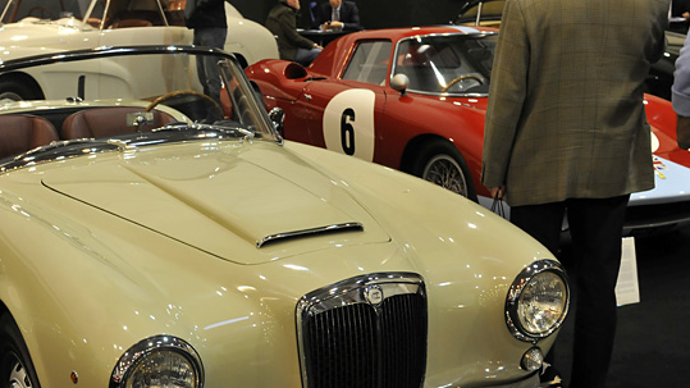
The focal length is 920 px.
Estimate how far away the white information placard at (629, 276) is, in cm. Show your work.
Edges: (623, 237), (628, 305)
Physical span ≈ 27.4 cm
Span in the image = √((628 - 623)² + (305 - 237)²) = 68 px
Depth = focal length · physical span / span in the image = 920 · 27.4 / 68 = 370.7 cm
